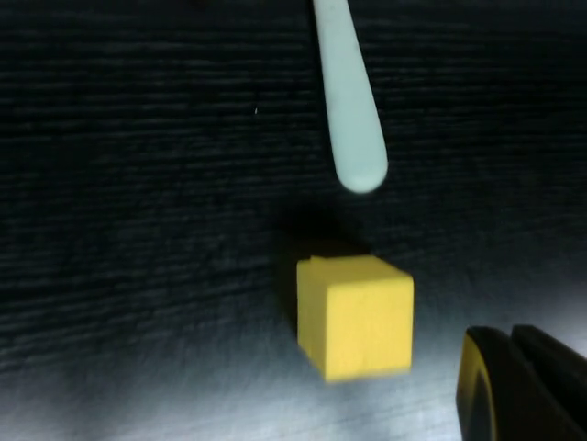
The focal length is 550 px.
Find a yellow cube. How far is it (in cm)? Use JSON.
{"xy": [355, 300], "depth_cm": 21.1}
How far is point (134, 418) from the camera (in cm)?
22.9
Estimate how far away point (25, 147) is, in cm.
20.9
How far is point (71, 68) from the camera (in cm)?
21.0
